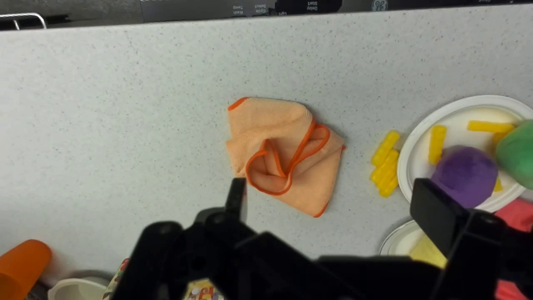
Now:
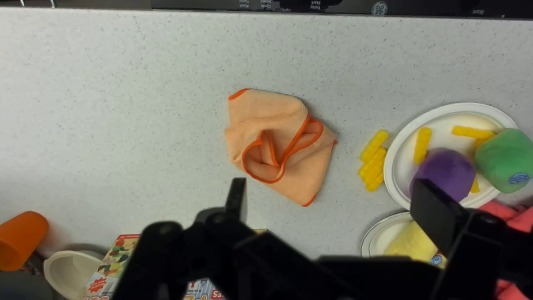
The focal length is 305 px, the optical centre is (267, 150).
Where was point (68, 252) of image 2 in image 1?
[73, 280]
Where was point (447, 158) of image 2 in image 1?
[466, 156]
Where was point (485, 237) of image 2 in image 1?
on the gripper
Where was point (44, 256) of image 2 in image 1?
[48, 286]
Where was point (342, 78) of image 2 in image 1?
[346, 79]
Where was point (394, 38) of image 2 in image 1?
[399, 33]
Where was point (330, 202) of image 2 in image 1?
[342, 211]
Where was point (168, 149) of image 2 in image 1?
[168, 166]
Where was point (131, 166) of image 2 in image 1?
[132, 186]
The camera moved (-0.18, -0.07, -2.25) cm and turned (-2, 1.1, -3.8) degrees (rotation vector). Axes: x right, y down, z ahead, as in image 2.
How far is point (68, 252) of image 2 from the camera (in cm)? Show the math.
Match in image 1: (73, 280)
Lens distortion: small
With the camera's turn undone = (73, 280) rotated by (2, -1.1, 3.8) degrees = (59, 256)
Disparity in x = 59 - 68 = -9 px, too small to triangulate
Estimated depth ~ 56.3 cm
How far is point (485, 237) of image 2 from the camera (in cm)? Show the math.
Match in image 1: it moves with the camera, so can't triangulate
Estimated depth ~ 9.7 cm
